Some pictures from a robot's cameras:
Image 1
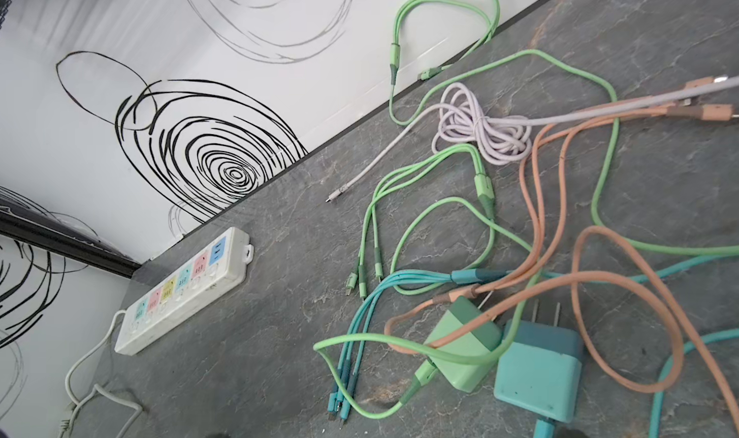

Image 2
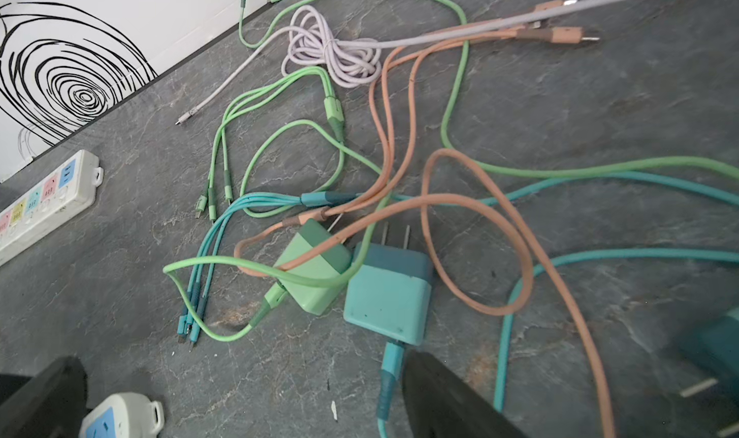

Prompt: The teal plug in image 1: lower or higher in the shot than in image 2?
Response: Lower

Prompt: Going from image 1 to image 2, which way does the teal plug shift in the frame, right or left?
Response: Left

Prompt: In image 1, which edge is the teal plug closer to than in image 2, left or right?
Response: Right

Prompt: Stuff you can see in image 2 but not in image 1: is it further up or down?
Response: Down

